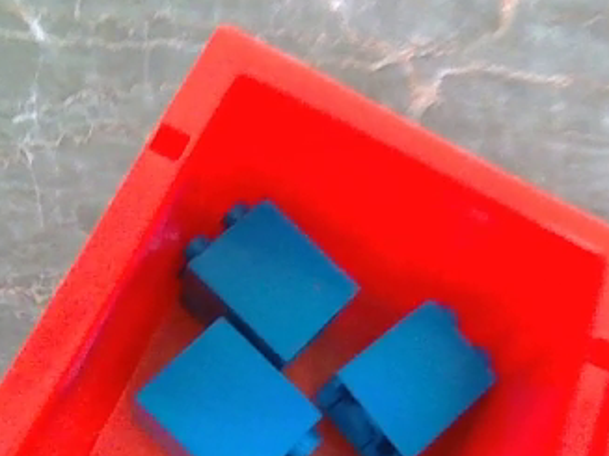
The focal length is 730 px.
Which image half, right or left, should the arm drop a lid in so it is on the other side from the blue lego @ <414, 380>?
left

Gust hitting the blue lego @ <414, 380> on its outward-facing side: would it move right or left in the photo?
left

